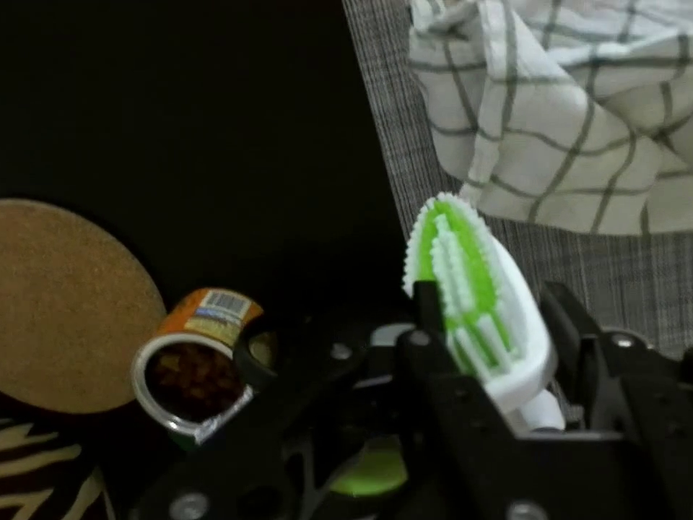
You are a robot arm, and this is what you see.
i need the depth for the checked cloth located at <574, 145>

It's 9.8 inches away.

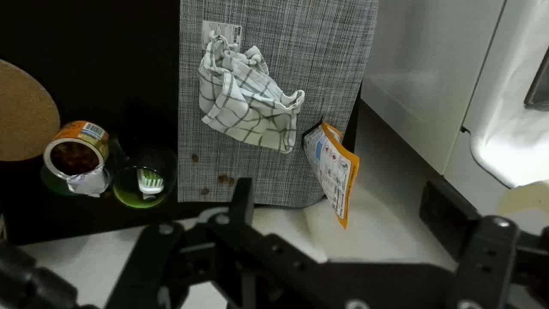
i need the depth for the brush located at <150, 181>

It's 19.7 inches away.

